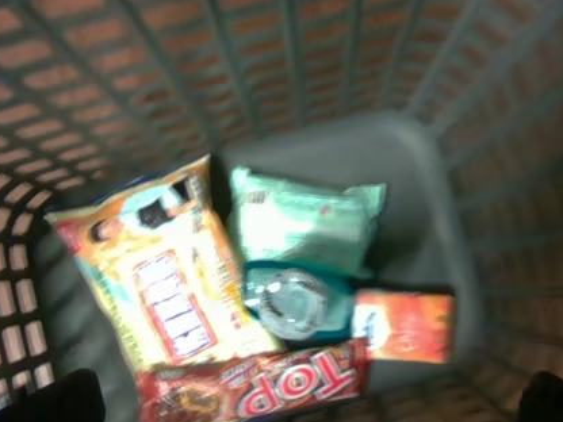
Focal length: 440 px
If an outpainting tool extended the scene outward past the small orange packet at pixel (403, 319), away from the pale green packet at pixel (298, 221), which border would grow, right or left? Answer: right
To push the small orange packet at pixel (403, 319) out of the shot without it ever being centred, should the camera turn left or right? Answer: left
